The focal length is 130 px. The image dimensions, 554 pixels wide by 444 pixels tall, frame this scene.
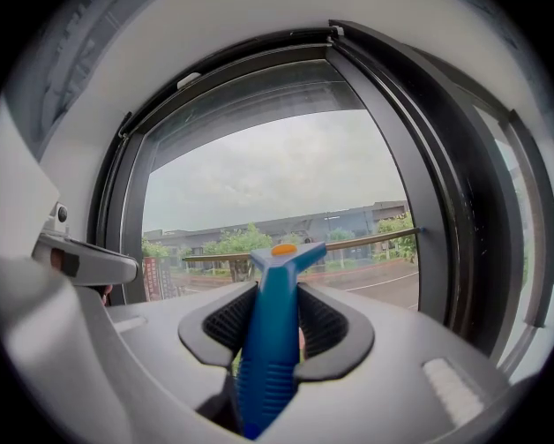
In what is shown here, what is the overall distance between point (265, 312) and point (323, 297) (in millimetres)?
36

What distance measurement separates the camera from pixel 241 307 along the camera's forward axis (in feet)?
0.232

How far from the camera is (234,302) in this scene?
0.065 meters

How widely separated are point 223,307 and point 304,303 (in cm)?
5.3

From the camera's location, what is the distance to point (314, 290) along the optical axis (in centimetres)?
8.0

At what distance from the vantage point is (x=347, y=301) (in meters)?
0.060

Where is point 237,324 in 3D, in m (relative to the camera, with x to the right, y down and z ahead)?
(-0.024, 0.063, 0.069)

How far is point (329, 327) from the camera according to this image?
58mm

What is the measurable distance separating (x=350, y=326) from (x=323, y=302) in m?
0.021

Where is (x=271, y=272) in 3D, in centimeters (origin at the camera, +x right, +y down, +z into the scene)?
(-0.4, 3.9, 9.9)

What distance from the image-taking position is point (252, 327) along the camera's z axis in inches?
2.82

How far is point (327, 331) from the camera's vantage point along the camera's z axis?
0.059m

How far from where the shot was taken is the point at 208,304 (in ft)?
0.186

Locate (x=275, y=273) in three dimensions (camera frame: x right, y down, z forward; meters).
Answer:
(-0.001, 0.039, 0.099)

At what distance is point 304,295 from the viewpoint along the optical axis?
0.082 m
